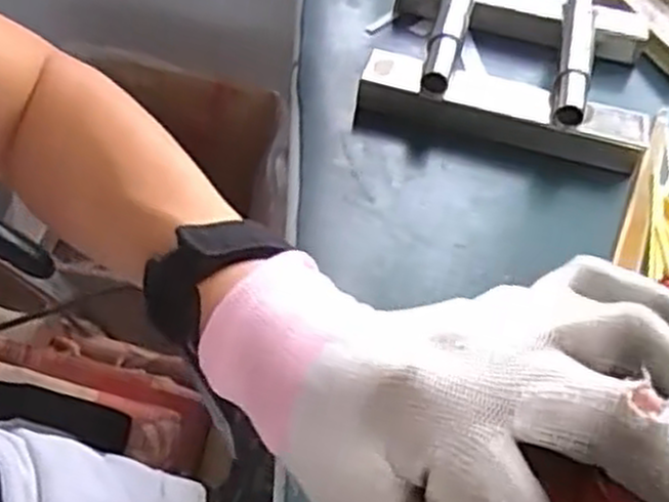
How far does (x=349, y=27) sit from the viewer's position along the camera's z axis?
65.6 centimetres

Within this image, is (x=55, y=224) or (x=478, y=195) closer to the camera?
(x=55, y=224)

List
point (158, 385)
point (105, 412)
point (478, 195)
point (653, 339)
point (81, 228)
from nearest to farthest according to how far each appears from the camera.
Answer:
1. point (653, 339)
2. point (81, 228)
3. point (478, 195)
4. point (105, 412)
5. point (158, 385)

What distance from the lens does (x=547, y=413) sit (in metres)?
0.20

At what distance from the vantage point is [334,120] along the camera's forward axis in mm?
572

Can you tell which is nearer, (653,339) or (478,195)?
(653,339)

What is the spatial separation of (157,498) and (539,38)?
45.0cm

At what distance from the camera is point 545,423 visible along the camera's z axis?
7.79 inches

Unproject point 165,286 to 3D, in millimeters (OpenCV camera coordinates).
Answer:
(-63, 13, 301)

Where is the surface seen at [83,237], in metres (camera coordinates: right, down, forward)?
(-0.110, -0.006, 0.353)

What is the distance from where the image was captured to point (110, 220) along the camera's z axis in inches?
13.16

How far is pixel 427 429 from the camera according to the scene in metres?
0.20

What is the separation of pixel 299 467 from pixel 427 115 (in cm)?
36.8

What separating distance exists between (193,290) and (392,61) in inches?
13.05

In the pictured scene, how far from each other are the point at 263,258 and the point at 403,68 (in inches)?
12.46

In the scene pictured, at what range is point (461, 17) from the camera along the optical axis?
1.903 feet

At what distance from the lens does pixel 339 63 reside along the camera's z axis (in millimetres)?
609

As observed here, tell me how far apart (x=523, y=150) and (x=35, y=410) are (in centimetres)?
38.9

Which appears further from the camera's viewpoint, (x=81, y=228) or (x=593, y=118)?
(x=593, y=118)

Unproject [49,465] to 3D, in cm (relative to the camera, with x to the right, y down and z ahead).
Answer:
(-18.7, 14.1, 52.8)

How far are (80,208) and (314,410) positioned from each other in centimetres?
16.9

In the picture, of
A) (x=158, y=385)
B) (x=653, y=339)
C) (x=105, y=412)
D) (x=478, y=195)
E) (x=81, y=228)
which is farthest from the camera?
(x=158, y=385)

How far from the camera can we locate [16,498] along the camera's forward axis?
1.630ft
